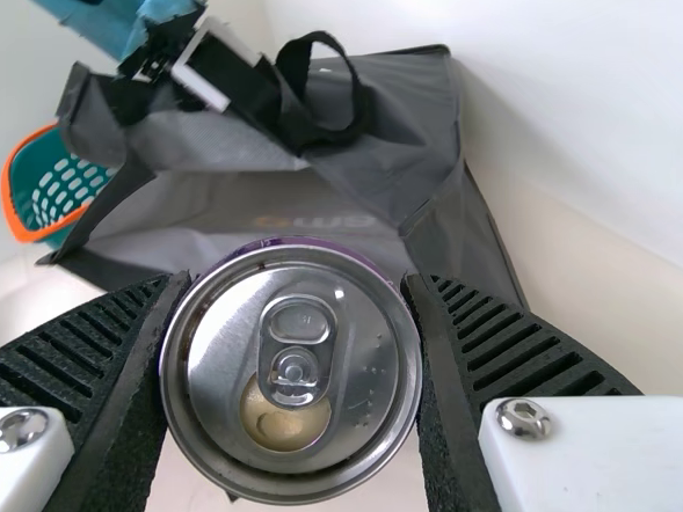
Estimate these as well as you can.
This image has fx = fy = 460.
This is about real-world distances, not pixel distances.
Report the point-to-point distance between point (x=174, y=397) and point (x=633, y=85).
42.5 centimetres.
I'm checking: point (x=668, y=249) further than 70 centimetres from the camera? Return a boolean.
False
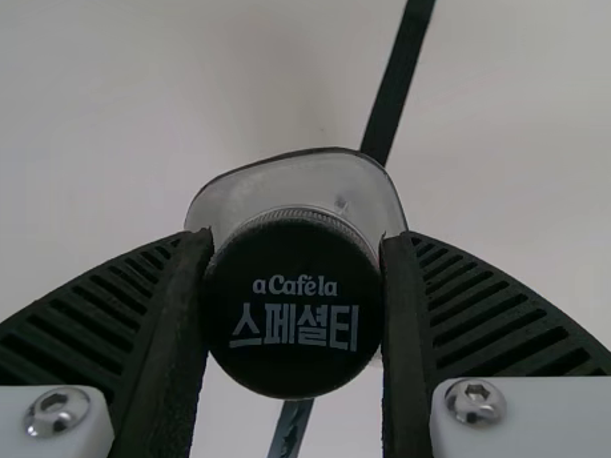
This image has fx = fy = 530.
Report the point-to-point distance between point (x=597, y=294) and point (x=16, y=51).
40.2 centimetres.
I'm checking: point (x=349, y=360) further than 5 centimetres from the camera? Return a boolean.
True
